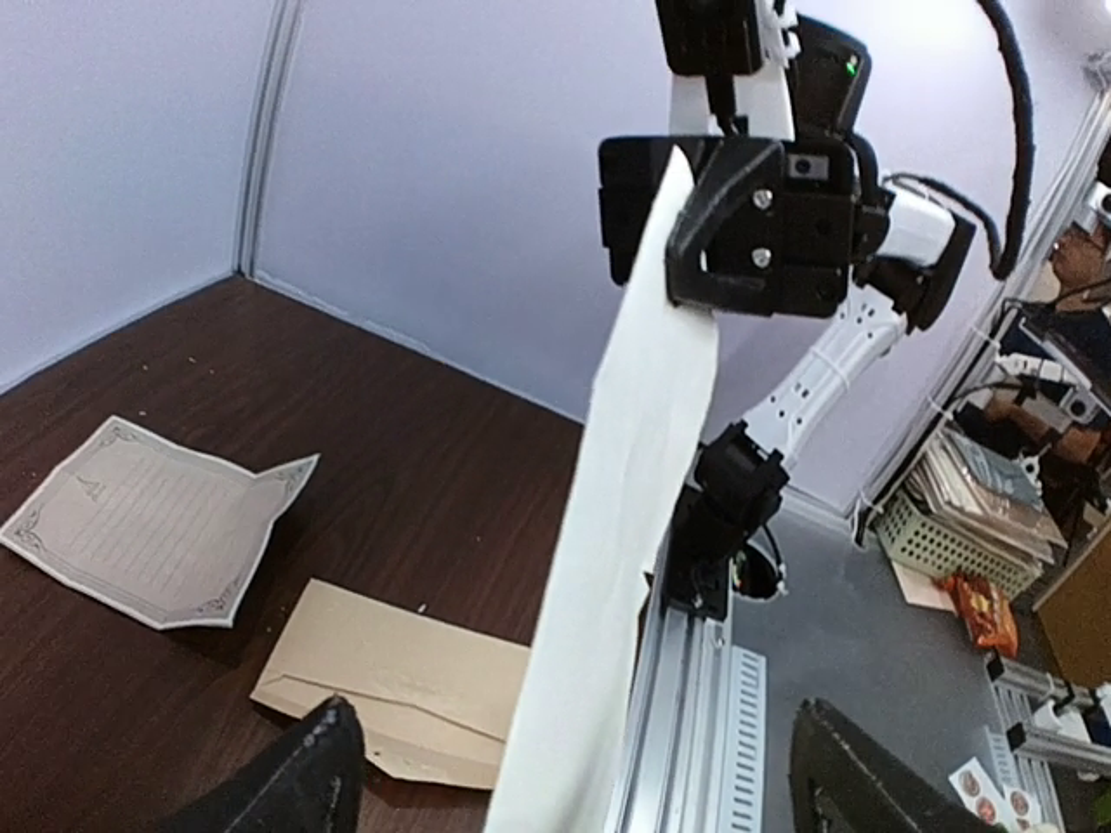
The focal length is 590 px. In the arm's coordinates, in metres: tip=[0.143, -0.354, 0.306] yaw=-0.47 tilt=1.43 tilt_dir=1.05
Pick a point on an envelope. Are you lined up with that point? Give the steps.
Envelope: at (434, 686)
Spot straight below the gripper: below the picture
Offset right in the picture ~ -0.011 m
Offset up in the picture ~ 0.181 m
Picture right, in the arm's axes = (cos(yaw), sin(yaw)) = (cos(-0.47), sin(-0.47)) = (0.892, -0.453)
Picture up, in the arm's axes = (-sin(yaw), cos(yaw)) = (0.453, 0.892)
Move = offset right * picture right + offset up * picture up = -0.011 * (0.892, -0.453) + 0.181 * (0.453, 0.892) = (0.072, 0.166) m
Goal = tip + move = (0.143, -0.354) + (0.072, 0.166) = (0.215, -0.188) m
Distance to move = sqrt(0.072**2 + 0.166**2) = 0.181 m
Lined up (within 0.02 m)? 0.181 >= 0.02, so no
